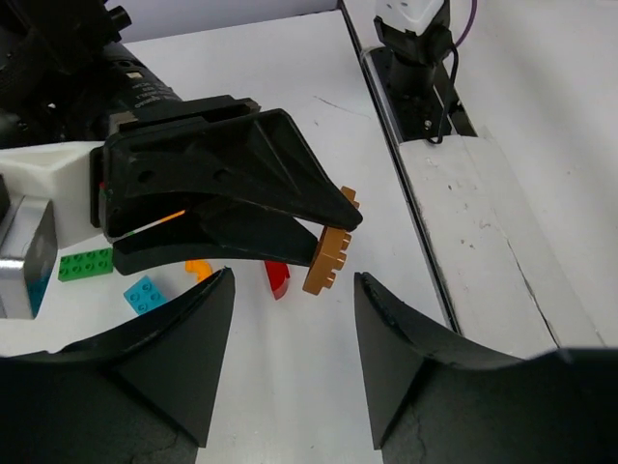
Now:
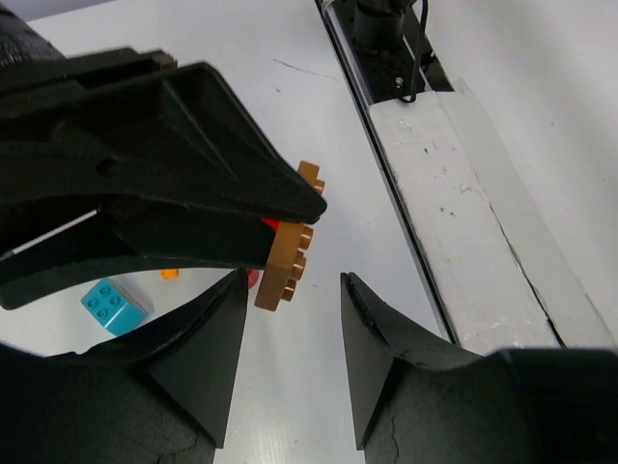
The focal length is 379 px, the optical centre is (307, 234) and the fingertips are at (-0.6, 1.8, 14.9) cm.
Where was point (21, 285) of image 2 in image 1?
[138, 257]
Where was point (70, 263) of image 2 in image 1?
[171, 244]
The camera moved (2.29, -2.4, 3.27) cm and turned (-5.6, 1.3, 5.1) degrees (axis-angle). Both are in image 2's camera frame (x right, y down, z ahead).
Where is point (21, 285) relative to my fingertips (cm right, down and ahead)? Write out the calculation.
In image 1: (138, 257)
Lens distortion: small
Corrected for the turn = (138, 257) rotated by (5.6, -1.3, -5.1) degrees = (129, 235)
Disparity in x = 129 - 21 = 108 px
Pixels from centre = 129 - 307 = -178 px
Depth = (focal length · move right - pixels from centre · move ahead) / disparity = (379 · 2.29 - (-178) · 3.27) / 108 = (867.91 - (-582.06)) / 108 = 1449.97 / 108 = 13.4 cm
Right of the camera ≈ -10.3 cm
Down from the camera ≈ 1.8 cm
From the fingertips = (right, down, depth) - fingertips = (-10.3, 1.8, 13.4) - (-0.6, 1.8, 14.9) = (-9.7, 0.0, -1.5) cm
Would closing now pinch that exact spot? no
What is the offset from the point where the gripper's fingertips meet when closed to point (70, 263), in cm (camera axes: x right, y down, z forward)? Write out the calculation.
In image 1: (171, 244)
Lens distortion: small
Corrected for the turn = (171, 244) rotated by (5.6, -1.3, -5.1) degrees = (161, 219)
Disparity in x = 161 - 70 = 91 px
Pixels from centre = 161 - 307 = -146 px
Depth = (focal length · move right - pixels from centre · move ahead) / disparity = (379 · 2.29 - (-146) · 3.27) / 91 = (867.91 - (-477.42)) / 91 = 1345.33 / 91 = 14.8 cm
Right of the camera = (x - centre x) · depth / focal length = (70 - 307) · 14.8 / 379 = -9.3 cm
Down from the camera = (y - centre y) · depth / focal length = (263 - 234) · 14.8 / 379 = 1.1 cm
From the fingertips = (right, down, depth) - fingertips = (-9.3, 1.1, 14.8) - (-0.6, 1.8, 14.9) = (-8.7, -0.7, -0.1) cm
Would closing now pinch that exact spot? no
